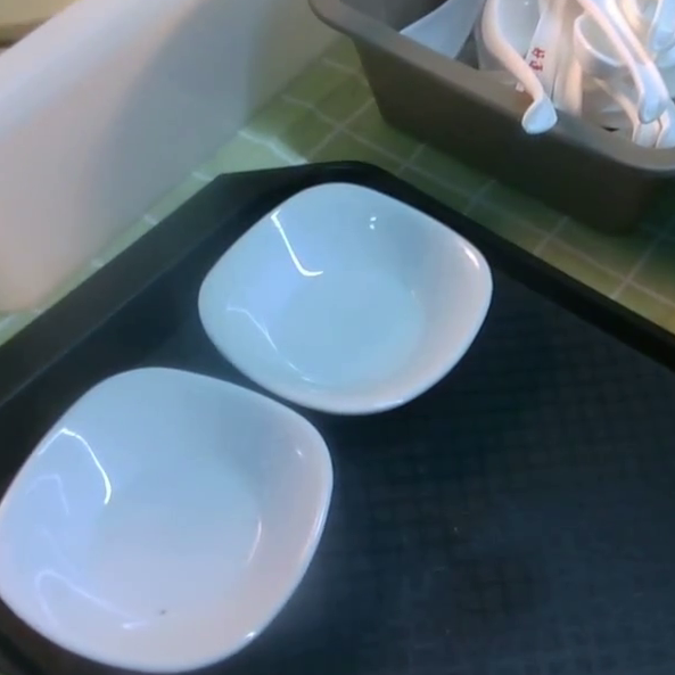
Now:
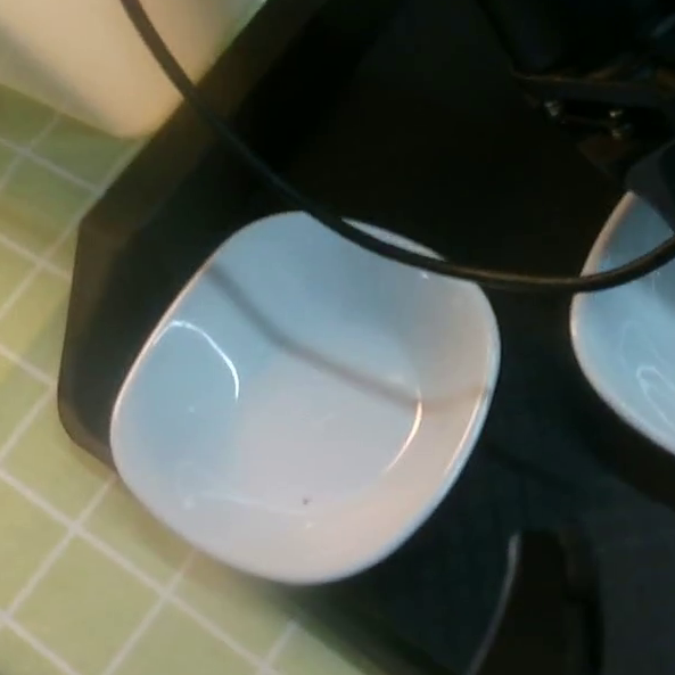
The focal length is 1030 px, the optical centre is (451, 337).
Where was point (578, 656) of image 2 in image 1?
on the gripper
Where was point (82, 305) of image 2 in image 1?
out of view
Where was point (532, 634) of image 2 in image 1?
on the gripper
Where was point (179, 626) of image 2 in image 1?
out of view
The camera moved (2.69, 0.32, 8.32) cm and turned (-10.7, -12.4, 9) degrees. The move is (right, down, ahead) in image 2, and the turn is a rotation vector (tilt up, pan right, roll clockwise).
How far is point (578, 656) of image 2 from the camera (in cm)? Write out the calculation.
In image 1: it moves with the camera, so can't triangulate
Depth ≈ 8.8 cm
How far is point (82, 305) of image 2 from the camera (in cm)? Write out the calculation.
In image 1: out of view, so can't triangulate
Depth ≈ 39.5 cm
